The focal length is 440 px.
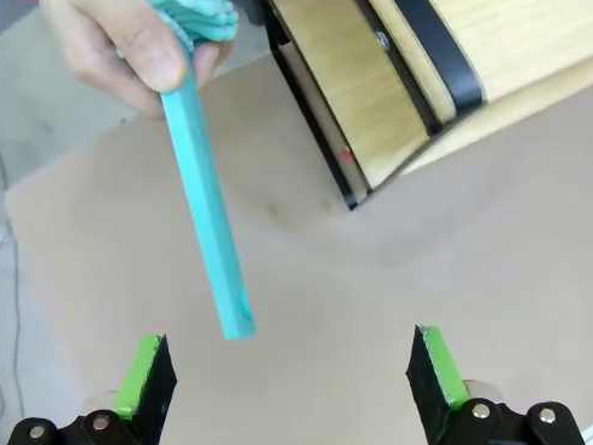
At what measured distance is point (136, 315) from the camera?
1.556ft

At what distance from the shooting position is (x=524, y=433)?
8.4 centimetres

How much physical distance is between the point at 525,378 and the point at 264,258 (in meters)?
0.341

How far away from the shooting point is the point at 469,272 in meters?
0.463

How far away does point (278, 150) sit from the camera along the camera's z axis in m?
0.478

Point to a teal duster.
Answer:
(203, 180)

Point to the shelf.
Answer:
(389, 60)

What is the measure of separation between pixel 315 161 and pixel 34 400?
5.029 ft

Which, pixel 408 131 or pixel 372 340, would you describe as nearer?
pixel 408 131

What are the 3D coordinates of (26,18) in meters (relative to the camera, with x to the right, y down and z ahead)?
(-1.155, -0.875, 1.496)

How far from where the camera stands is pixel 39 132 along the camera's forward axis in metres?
1.448

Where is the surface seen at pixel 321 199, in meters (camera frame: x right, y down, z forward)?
(0.028, -0.025, 0.473)

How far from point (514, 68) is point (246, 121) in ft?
1.248

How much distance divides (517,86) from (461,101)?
0.087 feet

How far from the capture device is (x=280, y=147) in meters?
0.479

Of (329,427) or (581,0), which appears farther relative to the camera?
(329,427)

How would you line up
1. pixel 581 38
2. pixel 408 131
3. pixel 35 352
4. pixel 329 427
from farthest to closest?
pixel 35 352
pixel 329 427
pixel 408 131
pixel 581 38

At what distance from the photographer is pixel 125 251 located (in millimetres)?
479

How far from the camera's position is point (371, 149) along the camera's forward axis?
31.4cm
